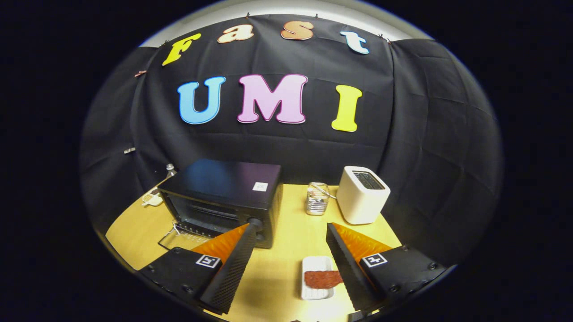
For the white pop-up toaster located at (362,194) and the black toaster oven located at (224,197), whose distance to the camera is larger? The white pop-up toaster
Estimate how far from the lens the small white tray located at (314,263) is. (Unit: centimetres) ~26.8 cm
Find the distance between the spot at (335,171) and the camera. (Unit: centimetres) ~88.4 cm
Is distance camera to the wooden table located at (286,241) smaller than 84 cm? Yep
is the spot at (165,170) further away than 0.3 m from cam Yep
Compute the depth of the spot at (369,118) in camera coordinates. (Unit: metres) ~0.762 m
